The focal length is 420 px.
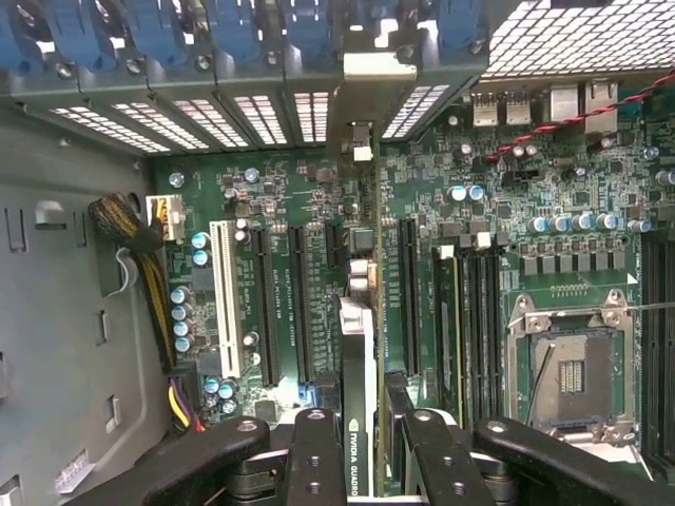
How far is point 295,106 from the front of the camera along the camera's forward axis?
0.154m

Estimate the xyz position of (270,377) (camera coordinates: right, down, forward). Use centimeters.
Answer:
(-3.8, 6.9, 23.8)

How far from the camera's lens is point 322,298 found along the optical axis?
23.9cm

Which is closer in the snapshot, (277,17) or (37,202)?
(277,17)

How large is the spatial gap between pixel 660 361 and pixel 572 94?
0.168m

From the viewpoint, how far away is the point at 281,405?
24.2 centimetres

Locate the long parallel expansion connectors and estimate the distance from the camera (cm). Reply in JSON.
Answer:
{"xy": [300, 306], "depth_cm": 23.6}

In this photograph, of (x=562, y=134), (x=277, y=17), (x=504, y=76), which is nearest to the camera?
(x=277, y=17)

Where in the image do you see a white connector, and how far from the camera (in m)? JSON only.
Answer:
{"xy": [224, 286], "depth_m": 0.224}

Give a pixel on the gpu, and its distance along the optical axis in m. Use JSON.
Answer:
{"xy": [359, 354], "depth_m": 0.137}

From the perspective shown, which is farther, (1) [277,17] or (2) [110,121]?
(2) [110,121]

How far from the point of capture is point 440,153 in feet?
0.773

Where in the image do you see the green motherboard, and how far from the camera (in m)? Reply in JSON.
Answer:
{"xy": [306, 189], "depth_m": 0.234}

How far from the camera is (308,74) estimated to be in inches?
4.92

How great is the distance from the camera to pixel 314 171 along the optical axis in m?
0.234

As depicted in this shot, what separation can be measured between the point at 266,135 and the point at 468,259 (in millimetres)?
129

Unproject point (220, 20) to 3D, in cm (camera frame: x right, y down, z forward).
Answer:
(-3.0, -6.3, 10.8)

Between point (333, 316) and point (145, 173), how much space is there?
13.2 centimetres

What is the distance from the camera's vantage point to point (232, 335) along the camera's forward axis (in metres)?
0.226

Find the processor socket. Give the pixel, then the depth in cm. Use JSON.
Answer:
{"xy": [570, 370], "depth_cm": 24.5}

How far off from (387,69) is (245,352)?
0.173 m

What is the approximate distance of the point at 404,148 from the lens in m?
0.235
